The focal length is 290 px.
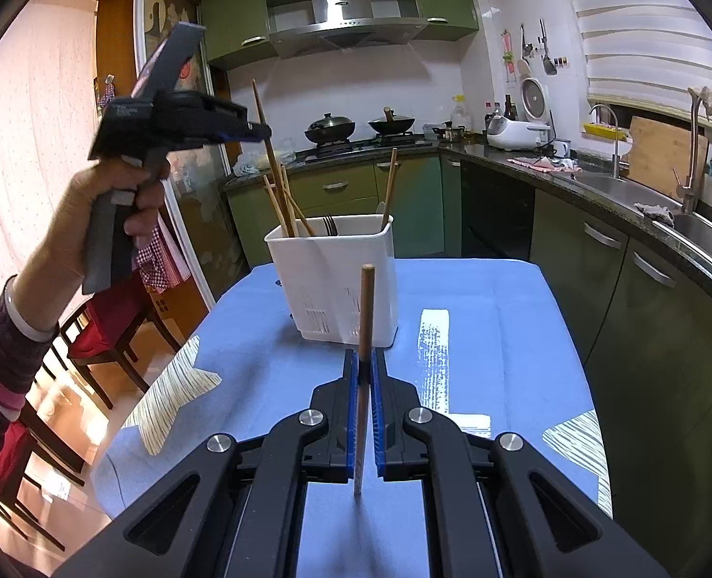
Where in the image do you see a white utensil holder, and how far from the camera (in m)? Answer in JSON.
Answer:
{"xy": [342, 271], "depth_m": 0.319}

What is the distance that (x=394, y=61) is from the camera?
1.647 meters

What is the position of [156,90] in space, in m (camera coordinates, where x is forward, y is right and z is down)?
(0.129, -0.136, -0.136)

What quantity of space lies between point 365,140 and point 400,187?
542mm

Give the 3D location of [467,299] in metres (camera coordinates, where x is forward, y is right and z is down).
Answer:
(0.428, 0.172, 0.016)

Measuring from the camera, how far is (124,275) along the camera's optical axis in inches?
6.56

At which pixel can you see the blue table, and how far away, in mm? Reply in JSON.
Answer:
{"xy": [481, 300], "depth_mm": 422}

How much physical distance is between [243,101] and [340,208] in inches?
45.51

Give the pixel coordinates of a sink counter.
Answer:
(642, 227)

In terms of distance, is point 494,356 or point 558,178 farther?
point 558,178

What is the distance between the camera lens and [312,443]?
7.3cm

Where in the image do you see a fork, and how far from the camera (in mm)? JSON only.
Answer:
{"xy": [329, 224], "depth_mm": 347}

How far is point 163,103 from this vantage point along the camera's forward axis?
0.135 meters

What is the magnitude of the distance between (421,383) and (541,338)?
0.177m

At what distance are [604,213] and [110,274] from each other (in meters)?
0.872

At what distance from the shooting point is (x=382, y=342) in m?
0.368

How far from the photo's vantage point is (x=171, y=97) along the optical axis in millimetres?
137

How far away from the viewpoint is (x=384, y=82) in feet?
5.689

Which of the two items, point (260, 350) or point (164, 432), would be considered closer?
point (164, 432)

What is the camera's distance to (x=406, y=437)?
0.239 ft

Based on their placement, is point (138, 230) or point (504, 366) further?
point (504, 366)
